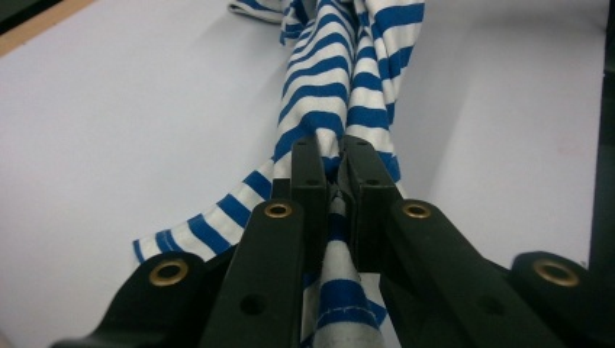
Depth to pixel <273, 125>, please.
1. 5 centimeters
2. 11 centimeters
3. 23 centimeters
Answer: 3
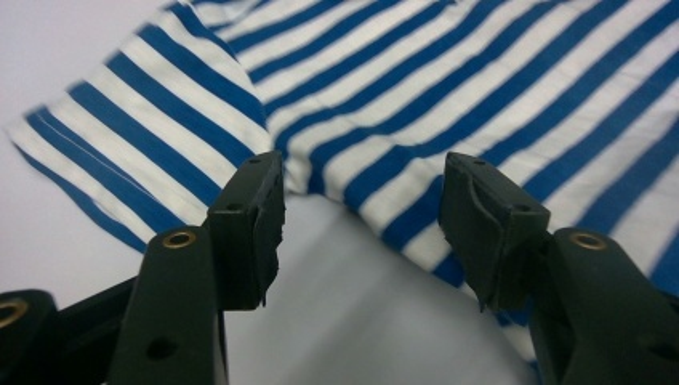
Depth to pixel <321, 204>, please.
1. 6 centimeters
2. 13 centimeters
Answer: 2
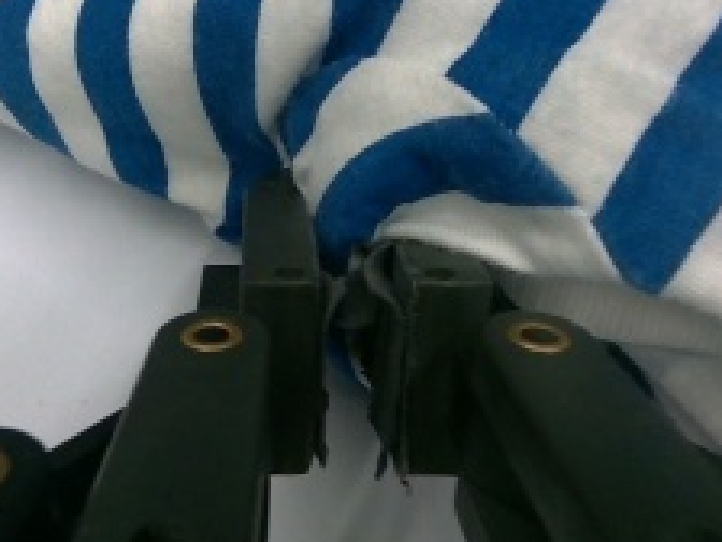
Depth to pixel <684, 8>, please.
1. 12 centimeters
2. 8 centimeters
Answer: 2
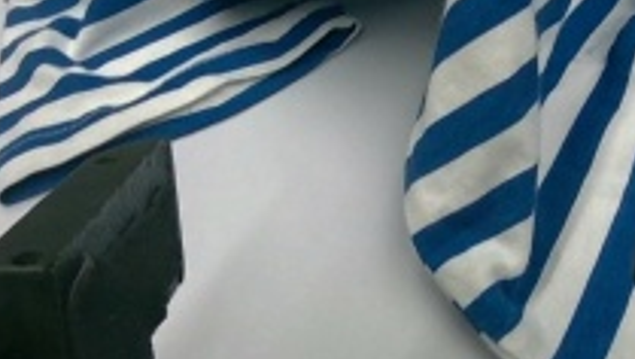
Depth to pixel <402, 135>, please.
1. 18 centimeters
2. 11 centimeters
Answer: 1
